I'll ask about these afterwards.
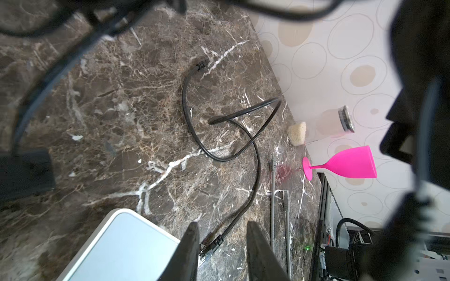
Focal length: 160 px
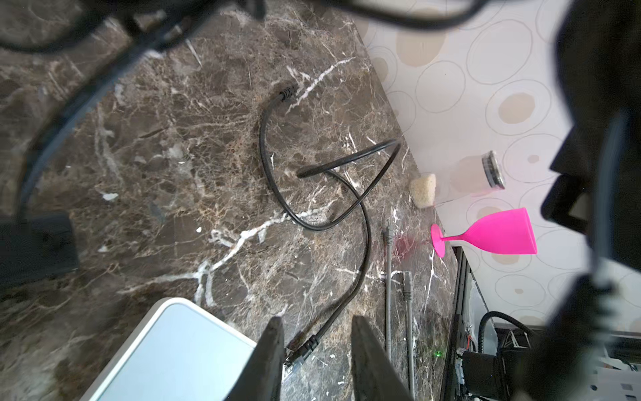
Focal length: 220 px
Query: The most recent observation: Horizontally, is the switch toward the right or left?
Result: left
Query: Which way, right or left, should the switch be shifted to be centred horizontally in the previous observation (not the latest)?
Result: right
